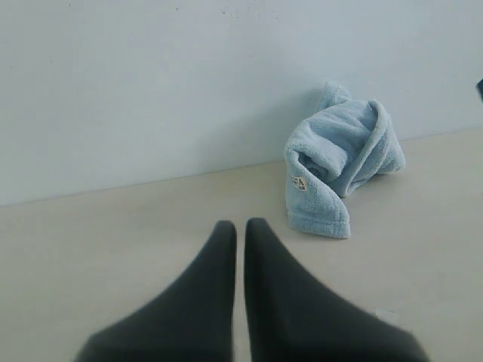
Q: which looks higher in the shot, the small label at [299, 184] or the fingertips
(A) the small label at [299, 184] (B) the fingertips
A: A
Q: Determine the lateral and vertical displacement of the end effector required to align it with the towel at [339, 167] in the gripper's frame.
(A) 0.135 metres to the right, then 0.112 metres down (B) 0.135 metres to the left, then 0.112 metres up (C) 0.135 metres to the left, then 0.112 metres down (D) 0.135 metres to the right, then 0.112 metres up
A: A
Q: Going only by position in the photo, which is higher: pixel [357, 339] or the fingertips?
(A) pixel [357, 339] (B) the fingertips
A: B
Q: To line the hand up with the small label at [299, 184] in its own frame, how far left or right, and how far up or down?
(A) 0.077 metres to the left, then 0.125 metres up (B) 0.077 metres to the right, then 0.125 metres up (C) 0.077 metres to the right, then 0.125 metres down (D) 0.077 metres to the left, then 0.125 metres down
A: C
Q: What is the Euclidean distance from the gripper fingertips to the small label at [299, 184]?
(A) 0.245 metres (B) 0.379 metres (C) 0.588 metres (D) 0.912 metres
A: B
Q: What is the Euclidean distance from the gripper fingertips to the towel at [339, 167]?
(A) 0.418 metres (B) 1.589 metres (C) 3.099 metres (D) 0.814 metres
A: A
